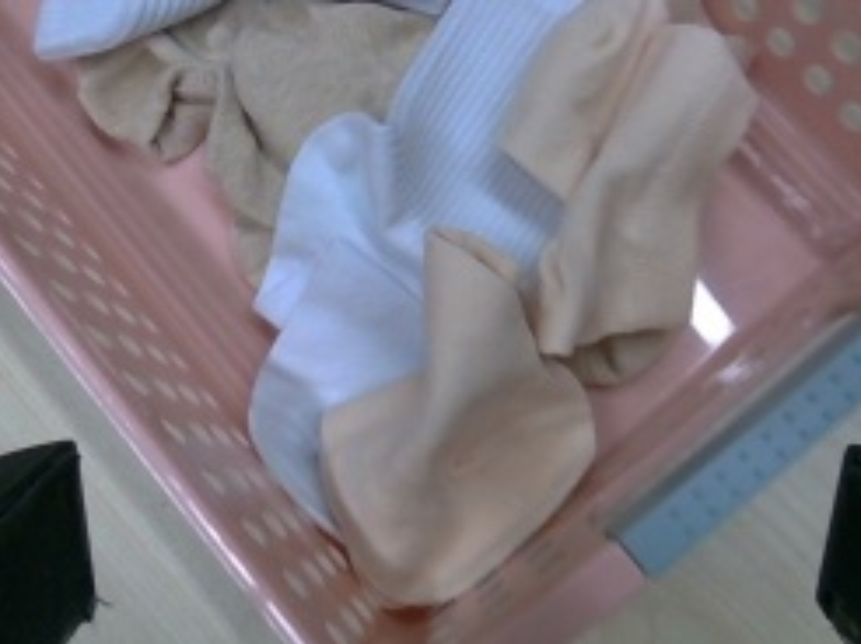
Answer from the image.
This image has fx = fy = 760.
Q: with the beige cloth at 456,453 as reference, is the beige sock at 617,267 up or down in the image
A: up
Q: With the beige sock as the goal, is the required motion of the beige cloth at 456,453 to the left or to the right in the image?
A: right
